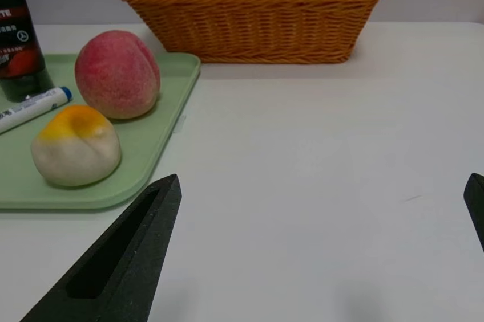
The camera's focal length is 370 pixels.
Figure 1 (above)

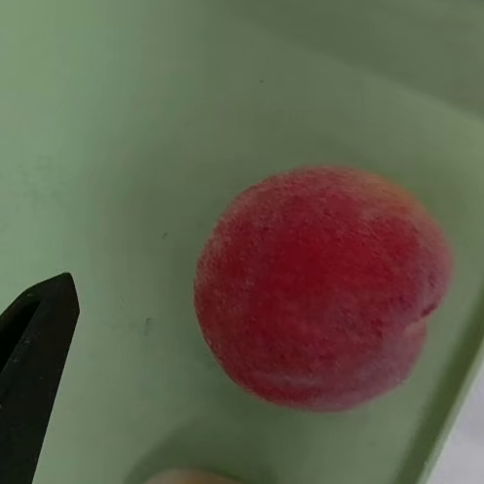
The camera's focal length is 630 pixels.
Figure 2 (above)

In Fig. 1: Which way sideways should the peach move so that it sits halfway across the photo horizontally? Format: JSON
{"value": "right"}

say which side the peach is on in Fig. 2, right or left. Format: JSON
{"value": "right"}

